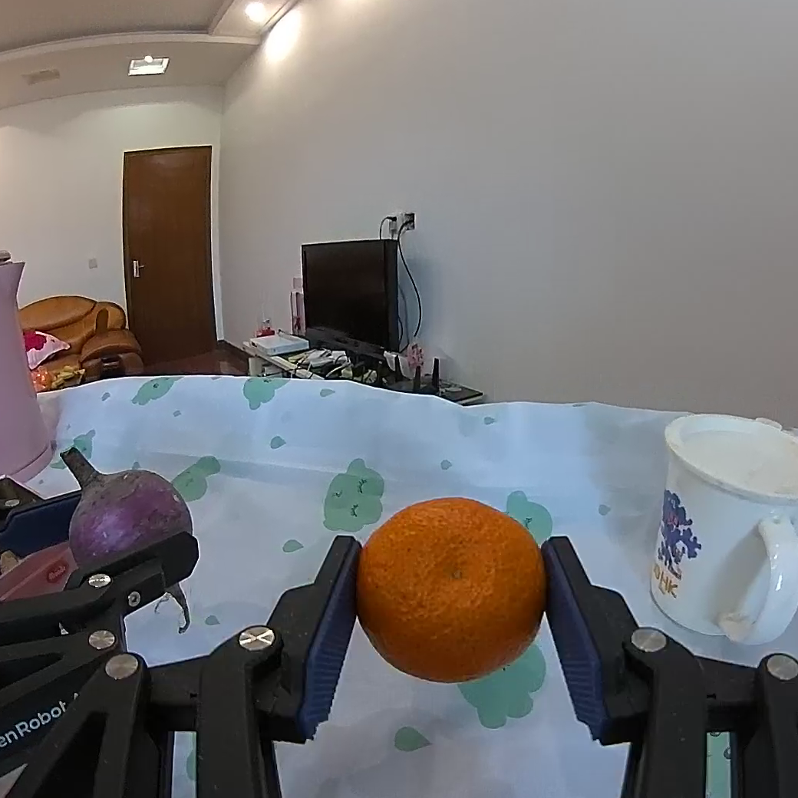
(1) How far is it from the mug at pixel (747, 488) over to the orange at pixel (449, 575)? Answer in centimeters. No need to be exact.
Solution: It comes to 15 cm.
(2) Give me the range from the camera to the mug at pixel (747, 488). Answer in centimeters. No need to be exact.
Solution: Estimated at 17 cm.
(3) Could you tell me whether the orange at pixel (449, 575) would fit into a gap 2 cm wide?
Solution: no
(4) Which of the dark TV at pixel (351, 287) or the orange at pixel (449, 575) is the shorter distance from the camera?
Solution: Closer: the orange
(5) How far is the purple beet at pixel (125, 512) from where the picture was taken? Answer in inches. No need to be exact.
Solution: Around 5 in.
